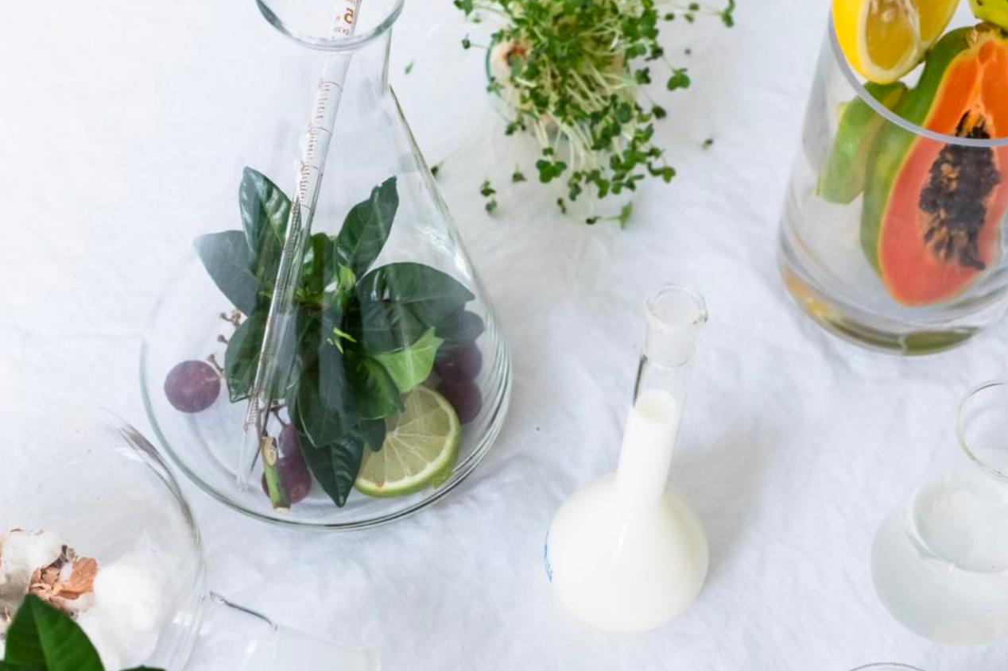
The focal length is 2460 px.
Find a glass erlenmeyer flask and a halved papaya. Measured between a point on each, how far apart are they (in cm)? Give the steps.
Glass erlenmeyer flask: at (356, 281), depth ~ 90.4 cm
Halved papaya: at (949, 179), depth ~ 96.5 cm
Gap in the image plane ~ 23.2 cm
Depth gap = 96.5 - 90.4 = 6.1 cm
Total distance = sqrt(gap in the image plane**2 + depth gap**2) = sqrt(23.2**2 + 6.1**2) = 24.0 cm
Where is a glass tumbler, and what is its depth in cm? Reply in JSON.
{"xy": [928, 196], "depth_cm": 97.3}
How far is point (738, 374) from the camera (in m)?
1.035
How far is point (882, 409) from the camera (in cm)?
102.6
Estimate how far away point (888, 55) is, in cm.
95.3
